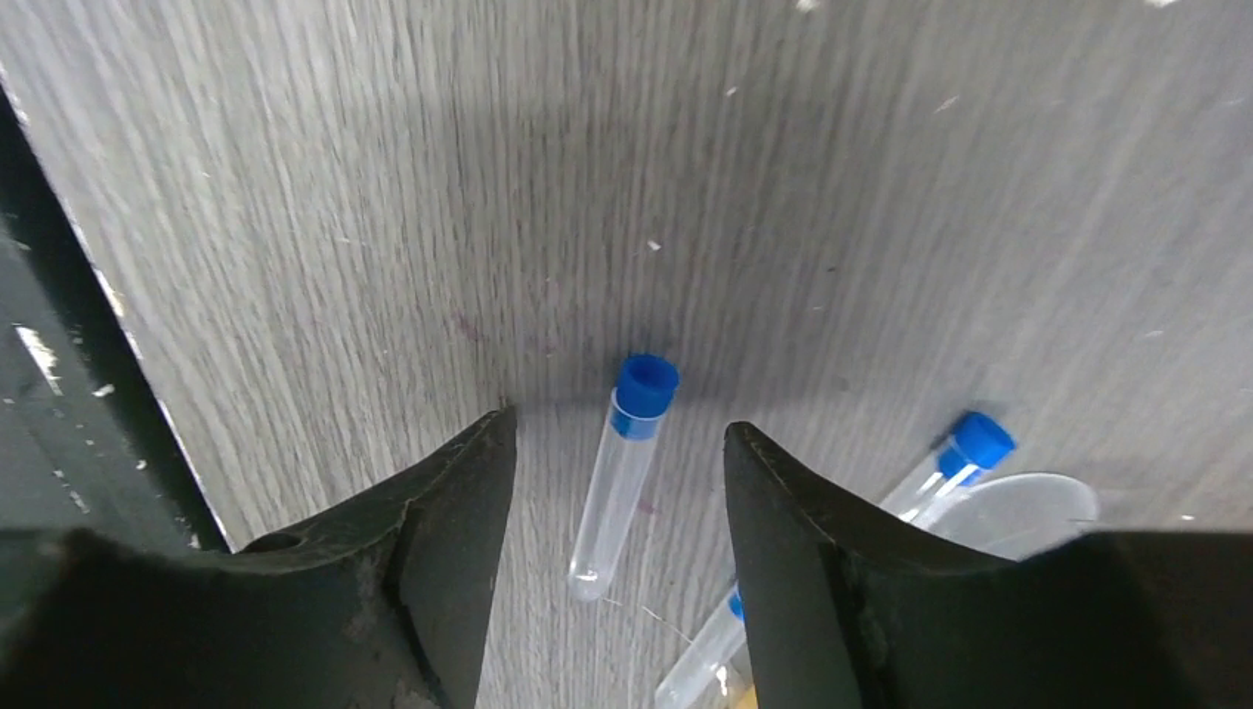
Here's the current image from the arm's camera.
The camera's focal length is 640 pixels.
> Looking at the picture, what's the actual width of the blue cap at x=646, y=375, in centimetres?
1.3 centimetres
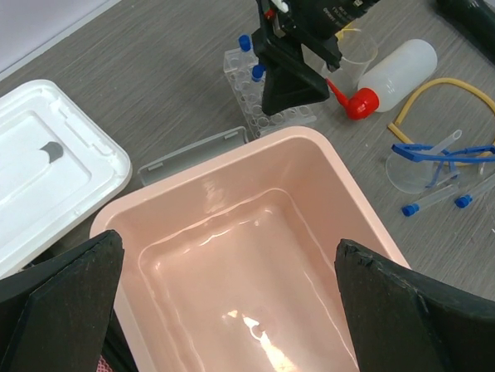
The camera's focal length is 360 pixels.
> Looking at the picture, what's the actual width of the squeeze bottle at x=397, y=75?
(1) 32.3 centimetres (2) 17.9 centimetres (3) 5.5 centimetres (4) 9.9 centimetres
(3)
